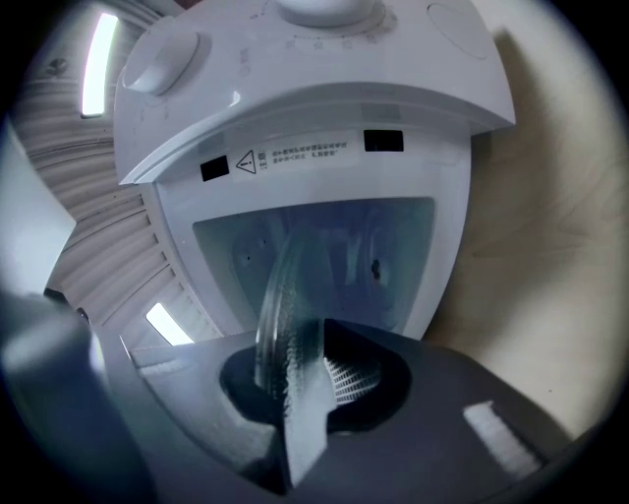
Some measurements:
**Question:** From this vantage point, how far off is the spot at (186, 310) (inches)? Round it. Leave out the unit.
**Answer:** 61

